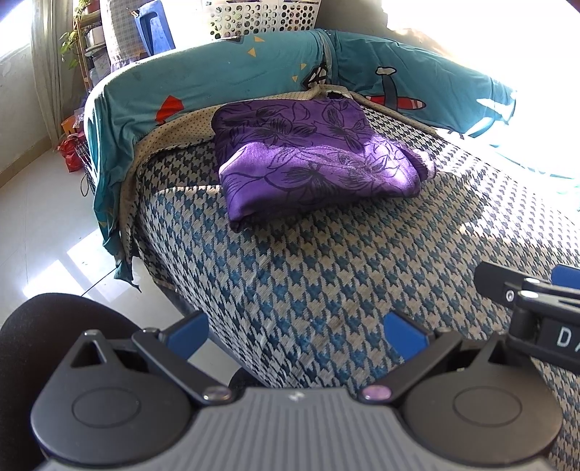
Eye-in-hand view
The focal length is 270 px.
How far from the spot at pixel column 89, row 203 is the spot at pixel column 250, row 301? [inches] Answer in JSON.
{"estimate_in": 46.0}

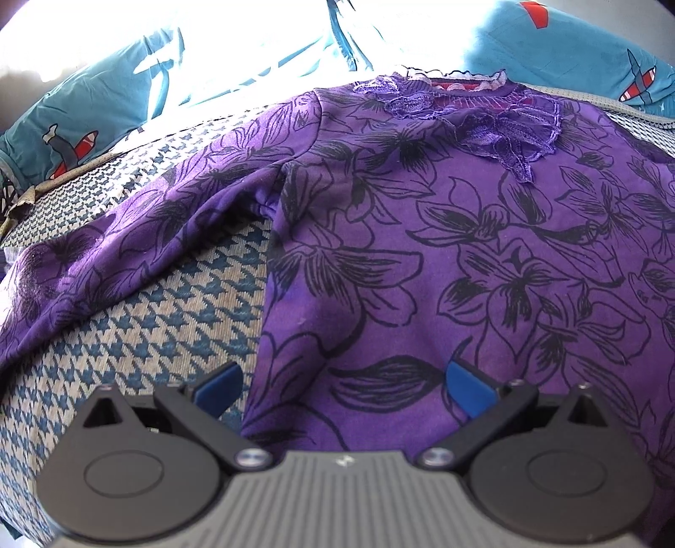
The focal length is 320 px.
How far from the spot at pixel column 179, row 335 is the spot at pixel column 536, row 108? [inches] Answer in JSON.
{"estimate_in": 17.5}

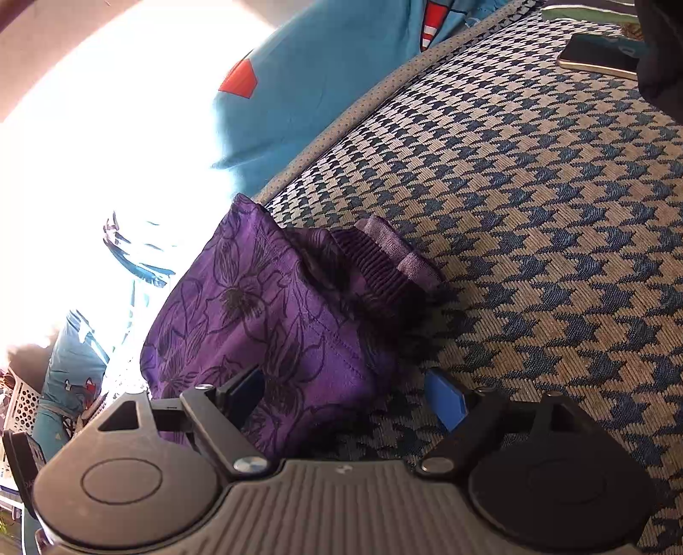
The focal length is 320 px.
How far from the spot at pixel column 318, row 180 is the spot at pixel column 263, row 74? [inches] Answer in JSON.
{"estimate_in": 7.4}

